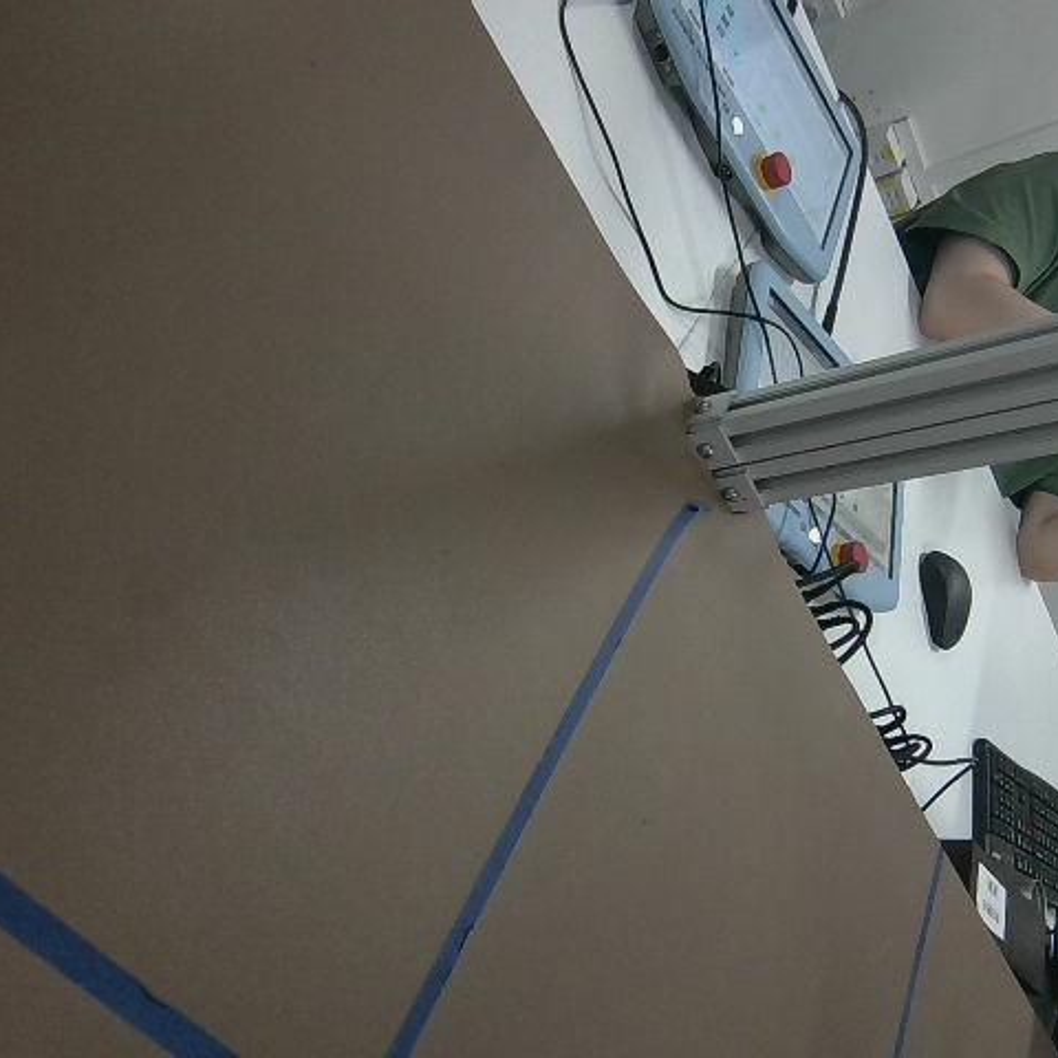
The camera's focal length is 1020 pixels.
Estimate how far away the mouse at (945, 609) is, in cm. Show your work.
Actual size ~ 10.4 cm
Opposite edges: (945, 554), (945, 649)
Size in the image = 649 - 554 = 95 px
Depth = focal length * actual size / size in the image = 1020 * 10.4 / 95 = 111.7 cm
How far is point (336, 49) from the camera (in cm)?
41.1
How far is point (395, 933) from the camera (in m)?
0.38
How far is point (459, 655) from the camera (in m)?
0.42
